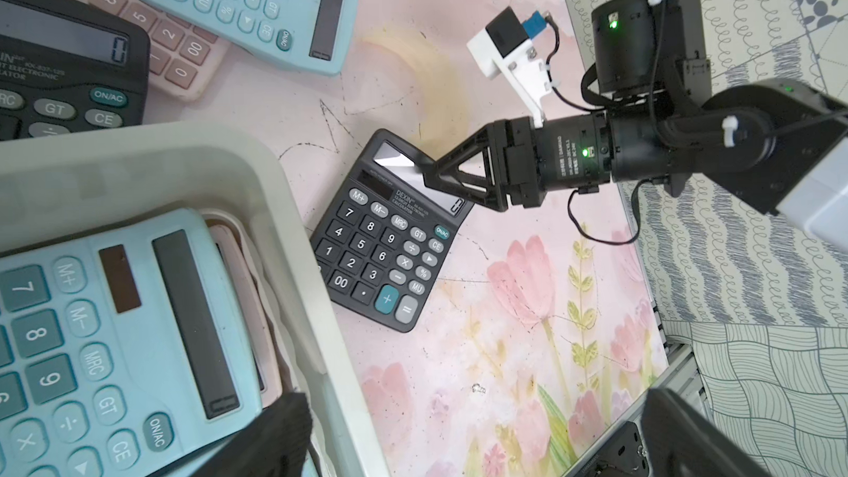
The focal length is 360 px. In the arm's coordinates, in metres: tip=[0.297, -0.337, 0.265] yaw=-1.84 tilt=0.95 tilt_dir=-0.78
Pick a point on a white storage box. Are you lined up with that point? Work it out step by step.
White storage box: at (81, 182)
Spot straight below the gripper: (362, 377)
Error right in the image ~ -0.118 m
Error up in the image ~ 0.075 m
Image right, in the arm's axes = (cos(yaw), sin(yaw)) = (cos(-1.84), sin(-1.84)) = (-0.266, -0.964)
Image up, in the arm's axes = (-sin(yaw), cos(yaw)) = (0.964, -0.266)
Move = error right * image right + error up * image up = -0.118 * (-0.266, -0.964) + 0.075 * (0.964, -0.266) = (0.104, 0.094) m
New position = tip + move = (0.297, -0.337) + (0.104, 0.094) = (0.401, -0.243) m
Distance to move = sqrt(0.104**2 + 0.094**2) = 0.140 m
Lined up (within 0.02 m)? 0.140 >= 0.02, so no
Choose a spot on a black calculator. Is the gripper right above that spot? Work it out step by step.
Black calculator: at (390, 224)
Spot straight below the gripper: (362, 377)
Error right in the image ~ 0.053 m
Error up in the image ~ 0.111 m
Image right, in the arm's axes = (cos(yaw), sin(yaw)) = (cos(-1.84), sin(-1.84)) = (-0.266, -0.964)
Image up, in the arm's axes = (-sin(yaw), cos(yaw)) = (0.964, -0.266)
Move = error right * image right + error up * image up = 0.053 * (-0.266, -0.964) + 0.111 * (0.964, -0.266) = (0.093, -0.081) m
New position = tip + move = (0.297, -0.337) + (0.093, -0.081) = (0.390, -0.418) m
Distance to move = sqrt(0.093**2 + (-0.081)**2) = 0.123 m
Lined up (within 0.02 m)? 0.123 >= 0.02, so no
